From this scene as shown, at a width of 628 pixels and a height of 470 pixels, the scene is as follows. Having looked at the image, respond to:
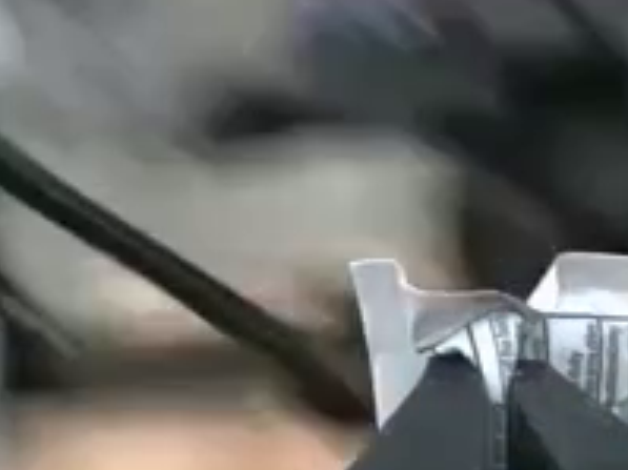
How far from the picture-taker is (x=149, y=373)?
75.7 cm

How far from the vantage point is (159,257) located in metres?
0.72

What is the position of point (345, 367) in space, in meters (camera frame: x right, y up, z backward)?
(0.022, -0.089, -0.688)

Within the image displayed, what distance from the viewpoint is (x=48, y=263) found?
0.74 m

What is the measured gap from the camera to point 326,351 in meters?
0.70

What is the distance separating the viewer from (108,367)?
77.8cm

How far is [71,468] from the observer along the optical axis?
0.70 m

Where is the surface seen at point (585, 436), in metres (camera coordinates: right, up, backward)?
(0.023, -0.017, -0.084)

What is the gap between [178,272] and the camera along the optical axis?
70.0 centimetres

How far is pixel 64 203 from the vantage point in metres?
0.71

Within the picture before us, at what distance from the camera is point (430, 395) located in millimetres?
94
